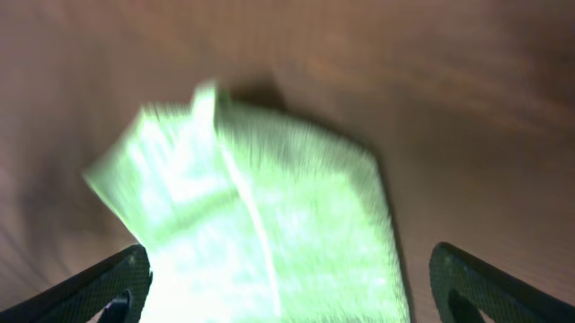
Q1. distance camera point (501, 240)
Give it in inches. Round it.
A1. around 8 inches

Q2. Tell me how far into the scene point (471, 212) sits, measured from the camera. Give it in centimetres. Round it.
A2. around 20 centimetres

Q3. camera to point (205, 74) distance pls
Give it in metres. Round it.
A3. around 0.26 metres

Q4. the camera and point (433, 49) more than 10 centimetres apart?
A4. yes

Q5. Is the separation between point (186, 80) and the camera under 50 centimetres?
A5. yes

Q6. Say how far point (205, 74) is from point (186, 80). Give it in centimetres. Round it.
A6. around 2 centimetres

